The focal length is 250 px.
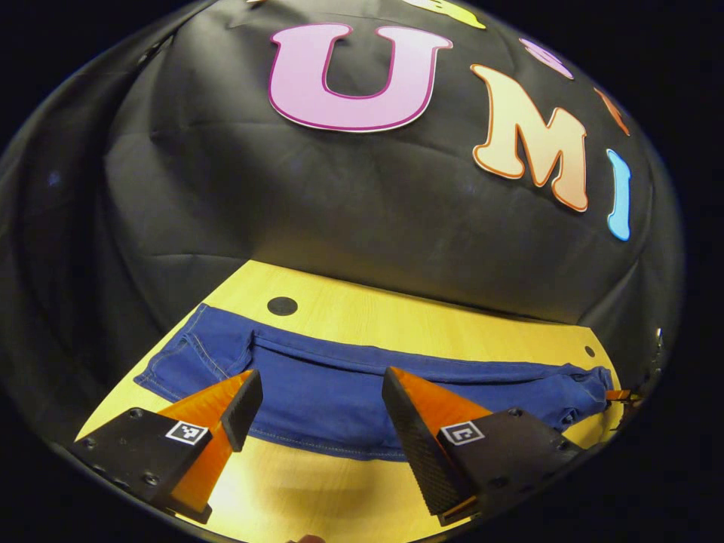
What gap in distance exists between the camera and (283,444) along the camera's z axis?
18.2 cm

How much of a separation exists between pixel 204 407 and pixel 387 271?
42.9 centimetres

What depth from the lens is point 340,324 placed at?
396mm

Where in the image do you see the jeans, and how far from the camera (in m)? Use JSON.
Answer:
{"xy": [333, 392], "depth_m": 0.265}

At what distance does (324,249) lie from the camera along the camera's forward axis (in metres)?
0.471

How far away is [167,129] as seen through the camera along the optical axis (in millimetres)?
310

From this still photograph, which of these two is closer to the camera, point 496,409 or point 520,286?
point 496,409

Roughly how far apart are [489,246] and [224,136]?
55.0 cm

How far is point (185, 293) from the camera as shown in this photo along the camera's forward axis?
0.518 meters

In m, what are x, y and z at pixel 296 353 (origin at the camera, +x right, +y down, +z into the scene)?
(-0.089, 0.130, 0.308)

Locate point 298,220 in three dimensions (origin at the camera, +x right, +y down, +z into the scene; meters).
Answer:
(-0.119, -0.111, 0.438)

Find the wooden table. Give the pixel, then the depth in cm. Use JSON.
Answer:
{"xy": [409, 317], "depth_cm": 44.8}

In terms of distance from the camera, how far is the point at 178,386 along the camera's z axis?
0.653ft

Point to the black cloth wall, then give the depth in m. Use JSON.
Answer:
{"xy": [333, 204], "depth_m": 0.407}

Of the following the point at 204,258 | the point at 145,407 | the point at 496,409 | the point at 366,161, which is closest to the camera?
the point at 145,407

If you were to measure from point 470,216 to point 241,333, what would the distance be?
0.431 metres

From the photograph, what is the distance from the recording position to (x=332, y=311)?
0.422 m

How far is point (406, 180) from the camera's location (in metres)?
0.362

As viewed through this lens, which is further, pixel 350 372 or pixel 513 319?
pixel 513 319

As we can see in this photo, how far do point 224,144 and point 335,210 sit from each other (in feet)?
0.875
